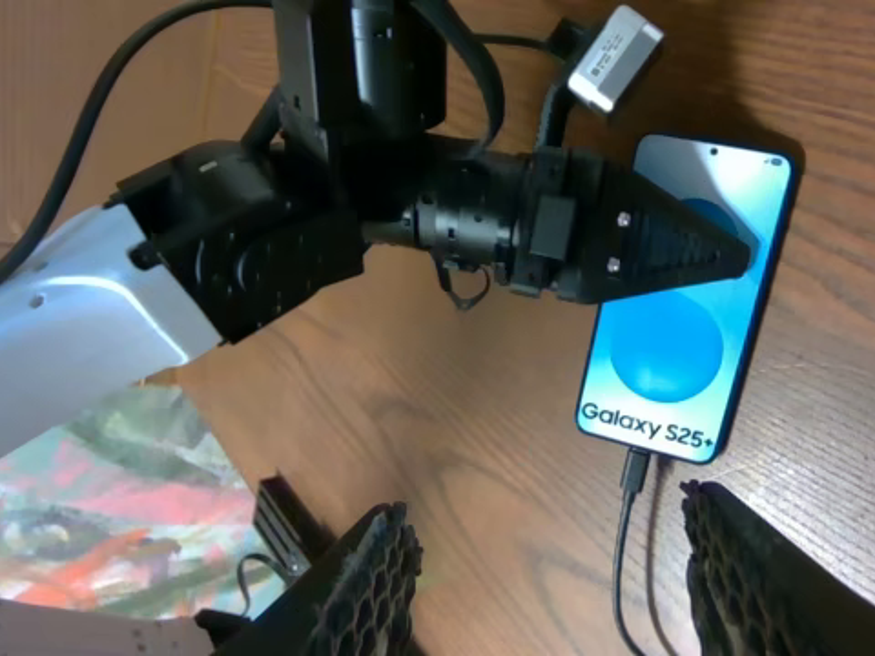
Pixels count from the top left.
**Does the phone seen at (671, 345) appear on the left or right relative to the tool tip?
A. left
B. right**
B.

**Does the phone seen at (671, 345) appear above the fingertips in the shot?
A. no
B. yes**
B.

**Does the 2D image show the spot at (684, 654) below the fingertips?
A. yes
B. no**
A.

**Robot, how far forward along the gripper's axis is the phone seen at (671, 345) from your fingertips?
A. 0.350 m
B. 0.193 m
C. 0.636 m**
B.

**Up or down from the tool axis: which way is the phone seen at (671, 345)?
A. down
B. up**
A.

